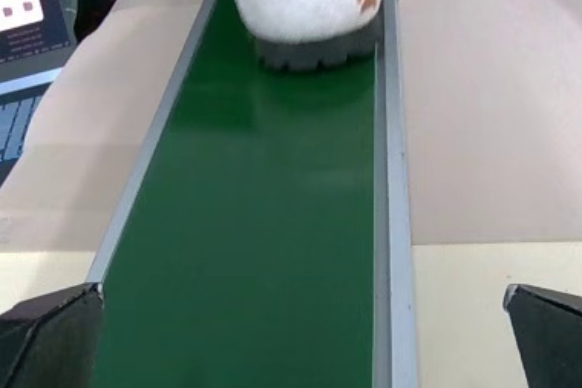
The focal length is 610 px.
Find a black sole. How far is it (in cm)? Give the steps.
Pixel: (330, 52)
Opposite edges: (260, 60), (380, 34)
Size in pixels = sqrt((380 - 260)^2 + (60 - 34)^2) = 123 px
Physical size ≈ 5.0 cm
Depth = focal length * physical size / size in pixels = 610 * 5.0 / 123 = 24.8 cm
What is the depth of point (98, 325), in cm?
10.6
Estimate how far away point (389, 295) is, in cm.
15.7
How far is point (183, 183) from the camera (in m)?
0.204
